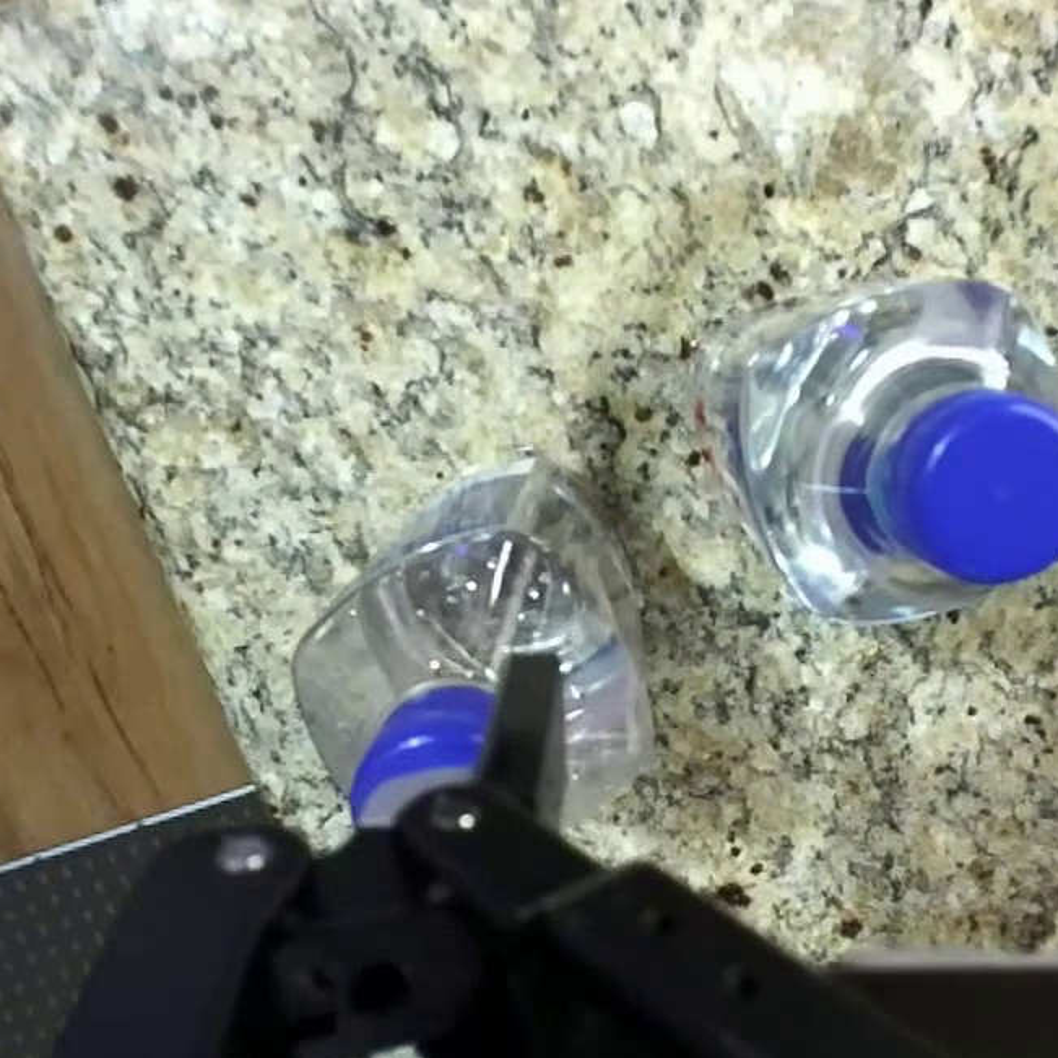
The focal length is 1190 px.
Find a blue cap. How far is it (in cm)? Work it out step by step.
Position in the image: (984, 481)
Edge pixels: (977, 582), (997, 390)
Span in pixels = √((997 - 977)² + (582 - 390)²) = 193 px
True span ≈ 3.1 cm
Distance from the camera = focal length × true span / span in pixels = 1190 × 3.1 / 193 = 19.1 cm
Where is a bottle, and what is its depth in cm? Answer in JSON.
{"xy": [897, 452], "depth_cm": 19.4}
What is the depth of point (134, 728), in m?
1.245
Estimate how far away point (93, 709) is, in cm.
123.7
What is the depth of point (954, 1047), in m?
0.083
